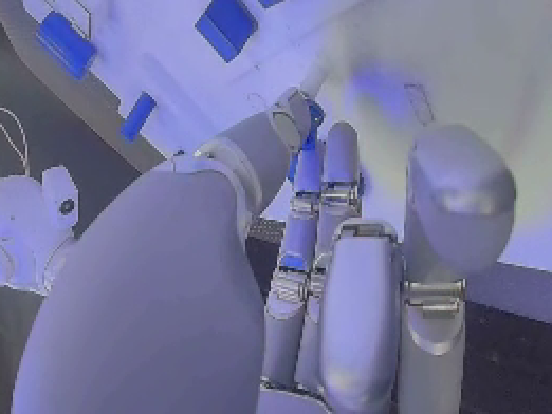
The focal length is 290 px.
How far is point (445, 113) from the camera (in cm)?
10.5
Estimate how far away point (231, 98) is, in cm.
19.6
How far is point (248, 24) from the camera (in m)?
0.118
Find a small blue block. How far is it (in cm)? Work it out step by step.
Location: (225, 24)
Opposite edges: (209, 41), (245, 5)
Apparent size = sqrt((245 - 209)**2 + (41 - 5)**2) = 51 px
Real size ~ 2.1 cm
Depth = focal length * real size / apparent size = 290 * 2.1 / 51 = 11.9 cm
